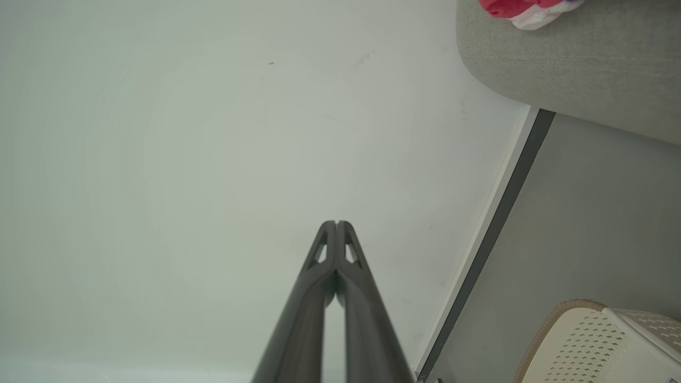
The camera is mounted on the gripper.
[request] Of the spot at (605, 91) and the spot at (257, 284), which one is farther from the camera?
A: the spot at (605, 91) B: the spot at (257, 284)
[reply] B
[request] How far into the scene is the spot at (377, 106), counting from the camera?
A: 236.9 cm B: 52.0 cm C: 505.5 cm D: 111.0 cm
[reply] B
[request] Estimate how far from the lens the spot at (559, 68) is.
A: 8.0 cm B: 19.9 cm C: 31.6 cm D: 12.6 cm
[reply] B
